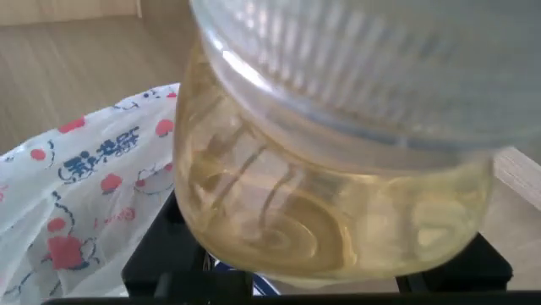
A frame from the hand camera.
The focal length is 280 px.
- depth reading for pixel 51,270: 293 millimetres
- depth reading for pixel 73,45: 542 millimetres
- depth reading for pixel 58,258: 302 millimetres
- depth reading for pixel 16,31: 517 millimetres
